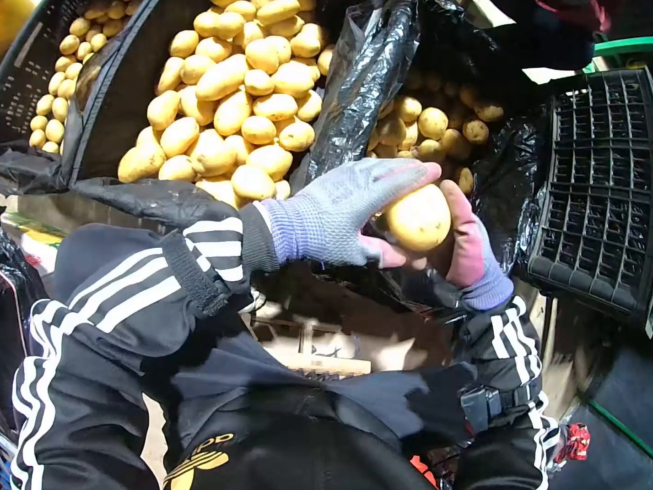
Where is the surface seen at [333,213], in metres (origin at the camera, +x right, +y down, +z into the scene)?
(0.006, -0.025, 0.223)

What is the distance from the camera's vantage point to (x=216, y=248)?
7.58 inches

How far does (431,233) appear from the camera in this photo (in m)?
0.236

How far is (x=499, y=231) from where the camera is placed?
1.609 feet

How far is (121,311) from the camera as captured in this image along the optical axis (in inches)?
6.25

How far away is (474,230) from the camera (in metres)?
0.246

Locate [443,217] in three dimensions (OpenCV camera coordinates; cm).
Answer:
(10.7, -2.6, 24.1)

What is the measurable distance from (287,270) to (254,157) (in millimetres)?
284

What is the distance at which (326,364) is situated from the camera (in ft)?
1.575

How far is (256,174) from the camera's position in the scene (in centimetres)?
46.5

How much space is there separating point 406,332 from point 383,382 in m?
0.393

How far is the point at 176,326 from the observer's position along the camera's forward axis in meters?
0.190

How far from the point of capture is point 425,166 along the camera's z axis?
232mm

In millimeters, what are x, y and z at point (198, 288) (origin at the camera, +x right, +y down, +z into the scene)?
(-96, 32, 197)

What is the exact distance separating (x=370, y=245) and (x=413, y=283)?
0.165 meters
